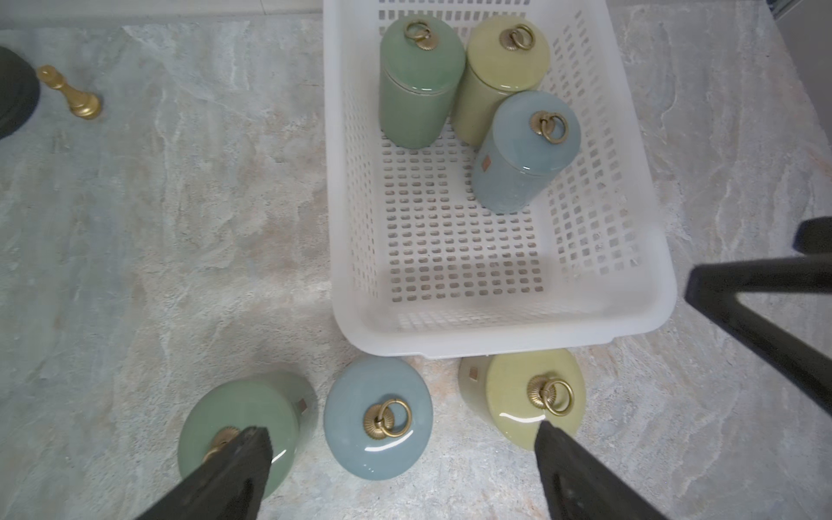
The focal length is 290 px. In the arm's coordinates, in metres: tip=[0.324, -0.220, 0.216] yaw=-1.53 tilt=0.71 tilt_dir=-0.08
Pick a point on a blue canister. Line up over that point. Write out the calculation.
Blue canister: pixel (523, 158)
Where the gripper would land: (389, 388)
Offset right in the picture ≈ 0.115 m
Offset up in the picture ≈ 0.174 m
Picture right, in the arm's axes = (cos(yaw), sin(yaw)) = (cos(-1.53), sin(-1.53)) = (0.041, -0.999)
Picture up, in the arm's axes = (-sin(yaw), cos(yaw)) = (0.999, 0.041)
Move = offset right × picture right + offset up × picture up = 0.115 × (0.041, -0.999) + 0.174 × (0.999, 0.041) = (0.179, -0.108) m
Target = tip + move = (0.324, -0.220) + (0.179, -0.108) = (0.503, -0.328) m
Length of the move = √(0.179² + (-0.108)²) = 0.209 m
Already lined up (within 0.02 m)? 0.209 ≥ 0.02, so no
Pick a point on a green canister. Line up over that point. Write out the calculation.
Green canister: pixel (419, 89)
Where the gripper would land: (389, 388)
Offset right in the picture ≈ 0.025 m
Offset up in the picture ≈ 0.236 m
Picture right, in the arm's axes = (cos(yaw), sin(yaw)) = (cos(-1.53), sin(-1.53)) = (0.041, -0.999)
Picture up, in the arm's axes = (-sin(yaw), cos(yaw)) = (0.999, 0.041)
Move = offset right × picture right + offset up × picture up = 0.025 × (0.041, -0.999) + 0.236 × (0.999, 0.041) = (0.237, -0.015) m
Target = tip + move = (0.324, -0.220) + (0.237, -0.015) = (0.561, -0.235) m
Length of the move = √(0.237² + (-0.015)²) = 0.237 m
Already lined up (within 0.02 m)? 0.237 ≥ 0.02, so no
